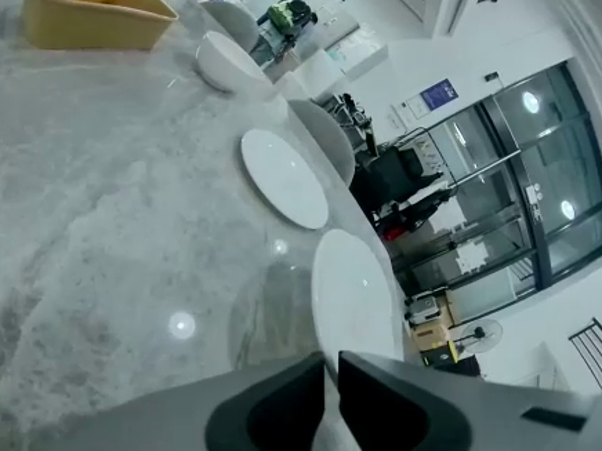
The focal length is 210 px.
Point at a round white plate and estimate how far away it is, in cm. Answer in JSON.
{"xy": [279, 171], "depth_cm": 24.7}
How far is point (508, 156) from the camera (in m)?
2.294
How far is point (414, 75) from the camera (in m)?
2.119
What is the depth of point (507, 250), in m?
2.838
